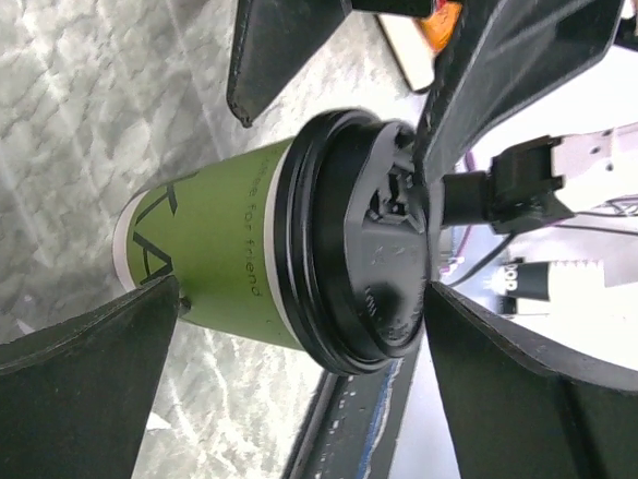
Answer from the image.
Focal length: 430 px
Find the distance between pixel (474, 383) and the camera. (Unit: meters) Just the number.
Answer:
0.10
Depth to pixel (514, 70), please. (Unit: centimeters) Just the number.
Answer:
13
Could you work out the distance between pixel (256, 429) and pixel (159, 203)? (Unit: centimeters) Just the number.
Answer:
16
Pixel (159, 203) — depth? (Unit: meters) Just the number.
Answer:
0.16
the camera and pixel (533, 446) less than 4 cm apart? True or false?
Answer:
False
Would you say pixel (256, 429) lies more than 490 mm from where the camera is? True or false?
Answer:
False
